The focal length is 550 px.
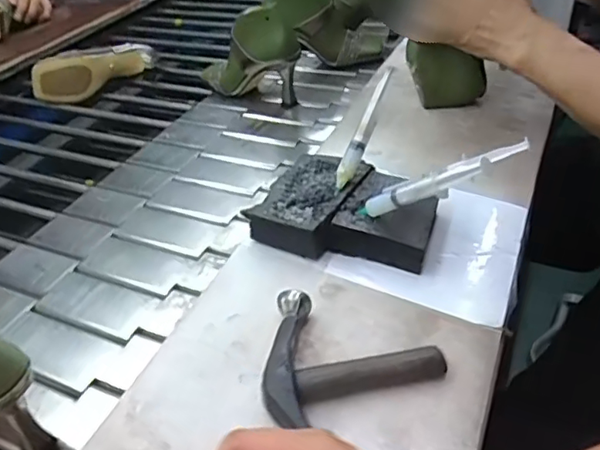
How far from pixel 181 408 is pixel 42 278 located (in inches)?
11.79

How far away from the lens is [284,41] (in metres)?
0.828

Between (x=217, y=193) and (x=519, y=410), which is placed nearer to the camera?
(x=217, y=193)

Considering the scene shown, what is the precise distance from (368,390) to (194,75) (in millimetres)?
771

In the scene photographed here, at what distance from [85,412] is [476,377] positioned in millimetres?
322

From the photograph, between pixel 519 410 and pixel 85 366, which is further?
pixel 519 410

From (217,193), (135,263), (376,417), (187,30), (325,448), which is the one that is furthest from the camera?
(187,30)

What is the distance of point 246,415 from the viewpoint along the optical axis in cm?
39.1

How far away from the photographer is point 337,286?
0.487m

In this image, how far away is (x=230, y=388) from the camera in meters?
0.409

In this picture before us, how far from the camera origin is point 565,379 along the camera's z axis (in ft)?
2.594

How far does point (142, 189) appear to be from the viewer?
2.428 feet

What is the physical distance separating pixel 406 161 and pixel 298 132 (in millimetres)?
233

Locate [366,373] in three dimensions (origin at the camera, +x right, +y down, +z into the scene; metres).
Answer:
(0.048, 0.106, 0.395)

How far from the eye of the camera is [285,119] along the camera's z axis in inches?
34.42

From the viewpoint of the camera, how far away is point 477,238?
20.73 inches

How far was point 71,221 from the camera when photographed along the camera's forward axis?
0.688 m

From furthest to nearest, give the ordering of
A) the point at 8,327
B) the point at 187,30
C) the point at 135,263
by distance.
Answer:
the point at 187,30 > the point at 135,263 > the point at 8,327

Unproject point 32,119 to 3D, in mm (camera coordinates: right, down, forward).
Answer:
(-453, -178, 932)

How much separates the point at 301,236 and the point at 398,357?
15.2cm

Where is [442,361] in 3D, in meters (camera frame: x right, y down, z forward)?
(0.103, 0.098, 0.398)

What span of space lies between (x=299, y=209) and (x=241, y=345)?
151mm

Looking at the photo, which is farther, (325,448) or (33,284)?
(33,284)
